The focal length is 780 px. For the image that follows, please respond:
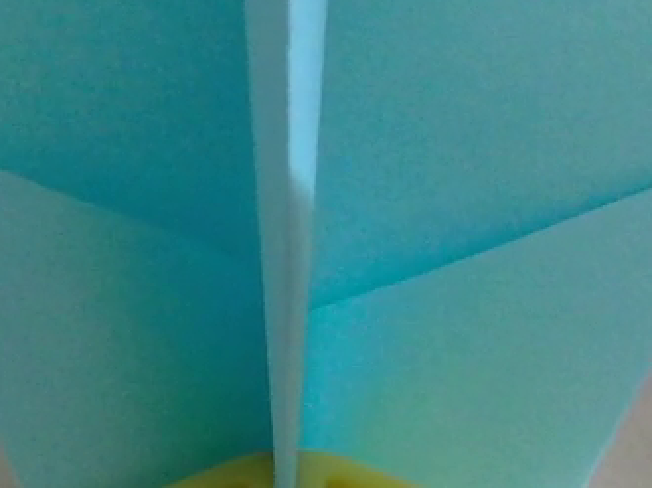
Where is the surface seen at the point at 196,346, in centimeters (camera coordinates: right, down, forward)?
(-1.6, 1.3, 9.8)

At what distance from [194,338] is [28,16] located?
0.145 feet

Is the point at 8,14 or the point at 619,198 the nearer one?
the point at 8,14

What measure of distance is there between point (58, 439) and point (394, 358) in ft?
0.147

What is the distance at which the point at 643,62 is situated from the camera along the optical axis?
0.110 m

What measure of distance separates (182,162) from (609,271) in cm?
6.2

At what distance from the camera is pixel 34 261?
0.306 feet

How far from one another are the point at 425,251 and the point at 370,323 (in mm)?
12

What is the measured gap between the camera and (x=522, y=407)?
0.370ft

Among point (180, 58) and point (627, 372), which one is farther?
point (627, 372)

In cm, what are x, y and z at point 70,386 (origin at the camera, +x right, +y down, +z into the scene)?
(-3.2, 1.8, 9.6)

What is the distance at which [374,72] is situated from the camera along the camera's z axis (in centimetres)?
10.2

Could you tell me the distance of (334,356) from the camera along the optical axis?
4.11 inches

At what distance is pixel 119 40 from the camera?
0.302 feet

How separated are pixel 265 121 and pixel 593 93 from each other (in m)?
0.046

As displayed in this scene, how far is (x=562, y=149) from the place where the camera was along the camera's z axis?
0.109 meters

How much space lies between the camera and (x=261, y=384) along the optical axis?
100 millimetres

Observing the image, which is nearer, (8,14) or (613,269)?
(8,14)

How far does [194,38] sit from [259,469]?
51 mm

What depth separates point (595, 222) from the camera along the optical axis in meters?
0.111

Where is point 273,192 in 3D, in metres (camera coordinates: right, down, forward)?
(-0.007, -0.007, 0.099)
